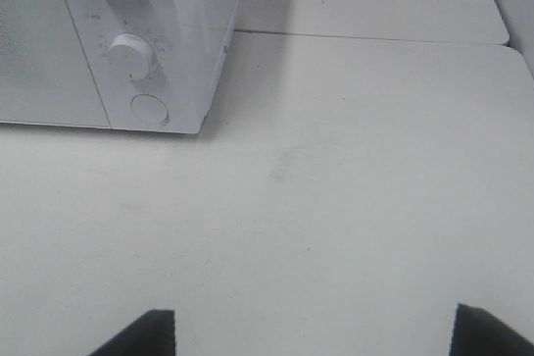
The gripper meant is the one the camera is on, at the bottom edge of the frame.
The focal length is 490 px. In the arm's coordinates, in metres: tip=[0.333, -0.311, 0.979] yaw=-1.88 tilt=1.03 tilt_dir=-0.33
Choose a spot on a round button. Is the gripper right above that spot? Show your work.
Round button: at (131, 54)
Where the gripper would land: below the image
Gap right in the image ≈ -0.147 m
Gap up in the image ≈ 0.330 m
Image right, in the arm's axes = (cos(yaw), sin(yaw)) = (cos(-1.88), sin(-1.88)) = (-0.304, -0.953)
Image up, in the arm's axes = (-sin(yaw), cos(yaw)) = (0.953, -0.304)
Move = gap right * image right + gap up * image up = -0.147 * (-0.304, -0.953) + 0.330 * (0.953, -0.304) = (0.359, 0.040) m
New position = tip + move = (0.333, -0.311) + (0.359, 0.040) = (0.692, -0.271) m
Distance to move = sqrt(0.359^2 + 0.040^2) = 0.361 m
Lined up (within 0.02 m)? 0.361 >= 0.02, so no
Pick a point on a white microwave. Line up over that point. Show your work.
White microwave: at (114, 64)
Where the gripper would land: below the image
Gap right in the image ≈ -0.165 m
Gap up in the image ≈ 0.330 m
Image right, in the arm's axes = (cos(yaw), sin(yaw)) = (cos(-1.88), sin(-1.88)) = (-0.304, -0.953)
Image up, in the arm's axes = (-sin(yaw), cos(yaw)) = (0.953, -0.304)
Move = gap right * image right + gap up * image up = -0.165 * (-0.304, -0.953) + 0.330 * (0.953, -0.304) = (0.365, 0.057) m
New position = tip + move = (0.333, -0.311) + (0.365, 0.057) = (0.698, -0.254) m
Distance to move = sqrt(0.365^2 + 0.057^2) = 0.369 m
Lined up to begin with (within 0.02 m)? 0.369 >= 0.02, so no
